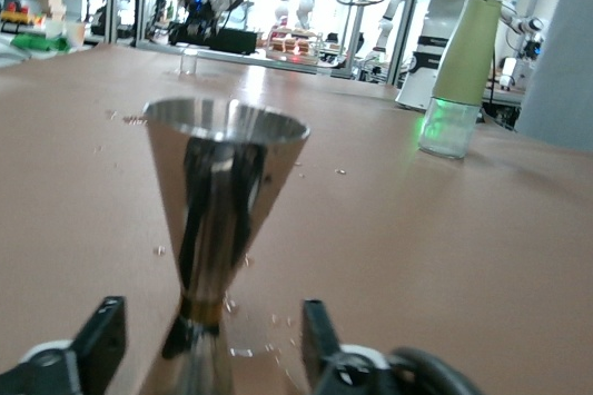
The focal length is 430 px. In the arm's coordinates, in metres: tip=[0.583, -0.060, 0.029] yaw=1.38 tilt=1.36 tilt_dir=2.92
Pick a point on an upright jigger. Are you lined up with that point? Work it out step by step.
Upright jigger: pixel (220, 228)
Going straight down, the gripper lands at: (205, 393)
Error right in the picture ≈ -0.002 m
Error up in the picture ≈ -0.028 m (measured parallel to the ground, though from here the point appears above the landing spot)
Picture right, in the arm's axes = (cos(yaw), sin(yaw)) = (cos(1.38), sin(1.38)) = (0.190, 0.982)
Picture up, in the arm's axes = (-sin(yaw), cos(yaw)) = (-0.982, 0.190)
Move = error right * picture right + error up * picture up = -0.002 * (0.190, 0.982) + (-0.028) * (-0.982, 0.190) = (0.027, -0.007) m
New position = tip + move = (0.583, -0.060) + (0.027, -0.007) = (0.610, -0.067) m
Length of the move = sqrt(0.027^2 + (-0.007)^2) = 0.028 m
Lined up (within 0.02 m)? 0.028 >= 0.02, so no
